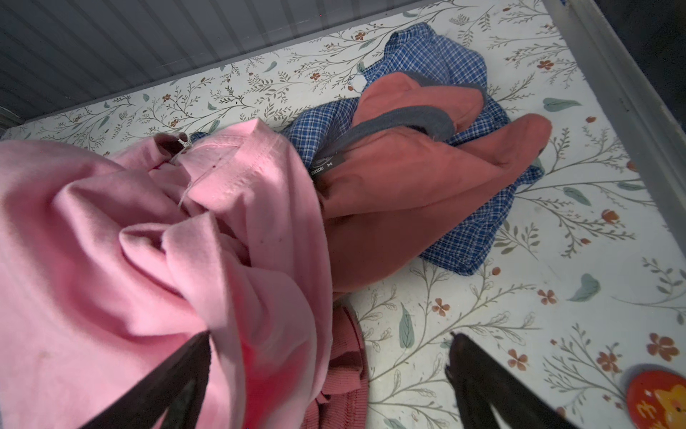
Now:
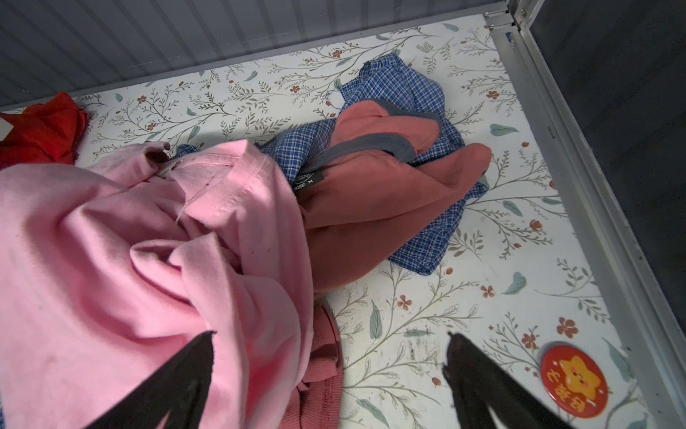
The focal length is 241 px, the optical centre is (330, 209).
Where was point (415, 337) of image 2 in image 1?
hidden
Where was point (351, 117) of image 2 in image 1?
[376, 93]
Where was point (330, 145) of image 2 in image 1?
[352, 125]
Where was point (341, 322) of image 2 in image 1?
[365, 327]
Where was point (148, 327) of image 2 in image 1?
[141, 324]
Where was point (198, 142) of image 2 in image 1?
hidden
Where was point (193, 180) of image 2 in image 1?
[199, 162]
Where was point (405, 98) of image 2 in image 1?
[439, 71]
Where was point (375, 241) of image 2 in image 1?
[405, 233]
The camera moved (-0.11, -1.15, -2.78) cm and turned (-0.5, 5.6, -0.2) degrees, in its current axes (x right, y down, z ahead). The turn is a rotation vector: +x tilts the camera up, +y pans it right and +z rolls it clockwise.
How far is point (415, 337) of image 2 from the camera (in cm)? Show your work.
In image 1: hidden, so can't triangulate
Estimated depth ≈ 24.0 cm
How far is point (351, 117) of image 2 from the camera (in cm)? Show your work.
In image 1: (376, 93)
Lens distortion: small, but non-square pixels can throw off triangulation
Estimated depth ≈ 24.7 cm
